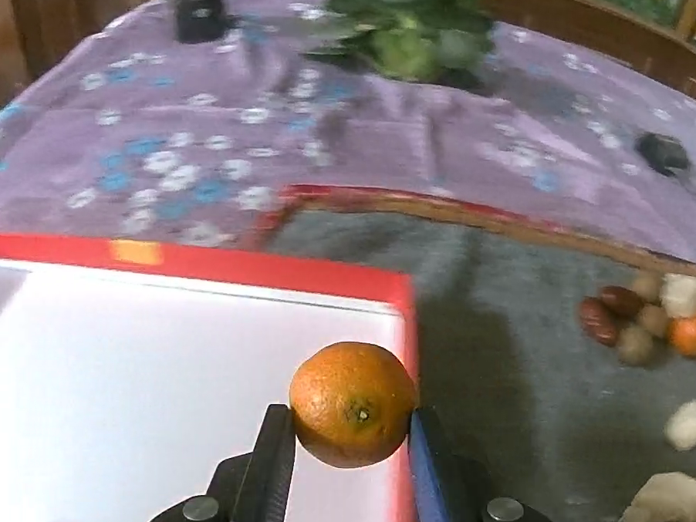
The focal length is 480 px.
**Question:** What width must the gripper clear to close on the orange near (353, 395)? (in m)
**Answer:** 0.032

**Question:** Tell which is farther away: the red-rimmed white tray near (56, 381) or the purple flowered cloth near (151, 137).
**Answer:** purple flowered cloth

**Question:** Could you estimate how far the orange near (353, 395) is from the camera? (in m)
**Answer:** 0.113

